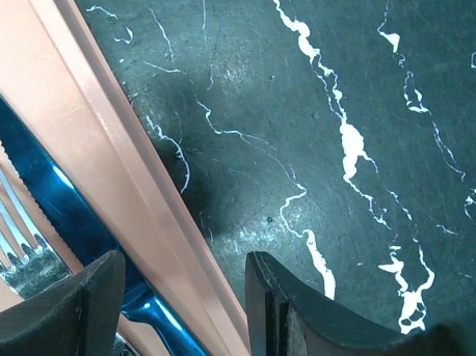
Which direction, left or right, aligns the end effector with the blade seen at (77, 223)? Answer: left
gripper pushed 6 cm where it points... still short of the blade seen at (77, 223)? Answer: No.
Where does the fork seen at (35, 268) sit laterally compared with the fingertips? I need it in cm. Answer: left by 6.3
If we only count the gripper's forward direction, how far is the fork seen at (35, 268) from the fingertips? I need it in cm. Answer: 0.9
